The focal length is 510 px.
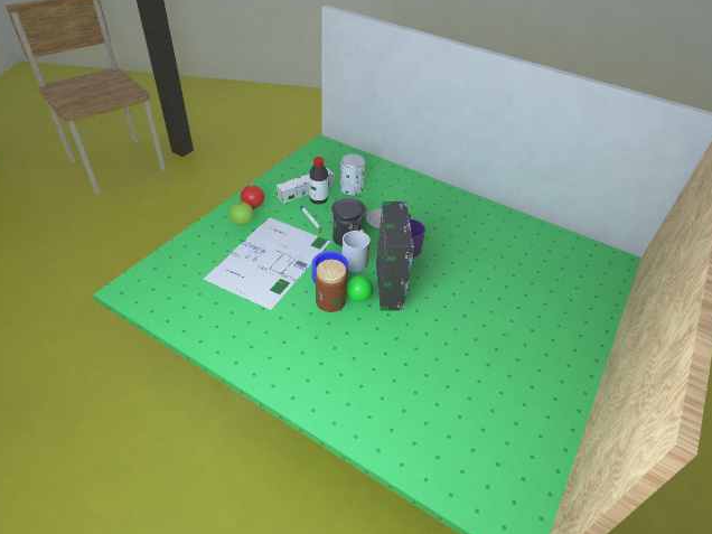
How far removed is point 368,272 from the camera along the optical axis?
4.496 feet

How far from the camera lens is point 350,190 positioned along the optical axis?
1.59 metres

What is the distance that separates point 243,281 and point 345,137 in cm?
77.3

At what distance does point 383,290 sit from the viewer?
1223 millimetres

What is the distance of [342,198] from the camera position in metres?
1.54

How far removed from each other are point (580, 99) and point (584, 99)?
1.1cm

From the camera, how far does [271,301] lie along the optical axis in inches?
50.36

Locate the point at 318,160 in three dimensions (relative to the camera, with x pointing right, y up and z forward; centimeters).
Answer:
(-10.9, 30.9, 148.8)

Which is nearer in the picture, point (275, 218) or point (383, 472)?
point (383, 472)

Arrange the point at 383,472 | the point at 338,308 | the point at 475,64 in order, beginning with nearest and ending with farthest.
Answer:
the point at 383,472 → the point at 338,308 → the point at 475,64

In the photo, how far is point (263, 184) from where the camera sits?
64.30 inches

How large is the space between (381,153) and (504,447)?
1110 mm

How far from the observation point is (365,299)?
1263 millimetres

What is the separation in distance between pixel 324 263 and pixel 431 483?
535 millimetres

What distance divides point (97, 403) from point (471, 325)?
145.6cm

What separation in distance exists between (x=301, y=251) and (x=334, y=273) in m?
0.25

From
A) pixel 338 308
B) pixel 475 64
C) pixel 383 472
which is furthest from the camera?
pixel 475 64

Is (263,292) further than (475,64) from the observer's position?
No

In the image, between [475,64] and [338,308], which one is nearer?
[338,308]

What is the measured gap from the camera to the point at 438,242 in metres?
1.47

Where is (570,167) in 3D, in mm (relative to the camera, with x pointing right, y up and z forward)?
(614, 285, 1458)

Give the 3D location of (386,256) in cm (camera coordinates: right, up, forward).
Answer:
(6.9, 2.3, 115.1)

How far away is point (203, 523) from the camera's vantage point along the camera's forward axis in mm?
1627
